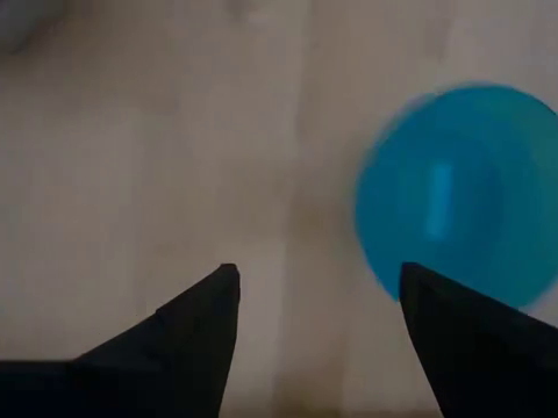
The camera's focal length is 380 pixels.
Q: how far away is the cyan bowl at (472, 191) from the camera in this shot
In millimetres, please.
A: Around 221 mm.
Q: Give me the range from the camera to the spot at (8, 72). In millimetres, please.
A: Around 205 mm.
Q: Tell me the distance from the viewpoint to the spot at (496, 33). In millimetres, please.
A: Around 216 mm.
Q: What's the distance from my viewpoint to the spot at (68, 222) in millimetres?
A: Around 216 mm.
